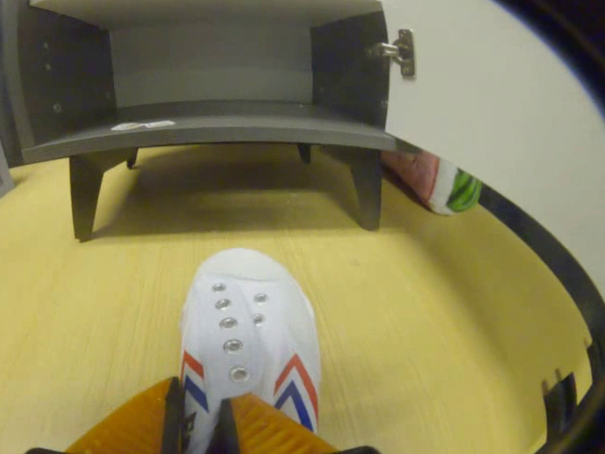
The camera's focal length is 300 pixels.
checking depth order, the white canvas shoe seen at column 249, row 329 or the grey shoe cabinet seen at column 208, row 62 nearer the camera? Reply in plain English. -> The white canvas shoe is closer.
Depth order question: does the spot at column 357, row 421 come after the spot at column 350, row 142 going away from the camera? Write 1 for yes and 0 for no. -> 0
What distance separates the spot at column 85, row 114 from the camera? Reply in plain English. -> It's roughly 0.268m from the lens.
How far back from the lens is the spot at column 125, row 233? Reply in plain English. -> It's roughly 0.264m from the lens.
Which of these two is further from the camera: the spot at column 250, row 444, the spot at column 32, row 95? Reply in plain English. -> That's the spot at column 32, row 95.
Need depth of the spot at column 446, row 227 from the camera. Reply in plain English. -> 0.377m or so.
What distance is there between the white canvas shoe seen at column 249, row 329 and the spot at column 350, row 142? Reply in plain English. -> They're about 0.190m apart.
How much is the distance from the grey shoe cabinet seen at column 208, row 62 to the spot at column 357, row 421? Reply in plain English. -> It's about 0.538m.
